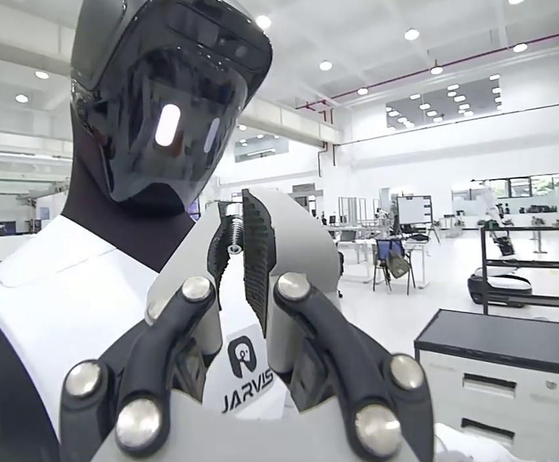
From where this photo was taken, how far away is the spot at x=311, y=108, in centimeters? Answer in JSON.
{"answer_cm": 787.2}

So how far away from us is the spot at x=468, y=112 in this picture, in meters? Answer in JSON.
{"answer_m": 6.891}

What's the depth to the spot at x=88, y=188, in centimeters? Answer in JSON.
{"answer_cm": 30.3}

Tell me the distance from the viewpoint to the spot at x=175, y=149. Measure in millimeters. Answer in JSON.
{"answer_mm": 296}

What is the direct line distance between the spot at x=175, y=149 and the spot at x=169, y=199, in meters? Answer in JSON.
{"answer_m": 0.058}

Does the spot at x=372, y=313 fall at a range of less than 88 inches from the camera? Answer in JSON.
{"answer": false}

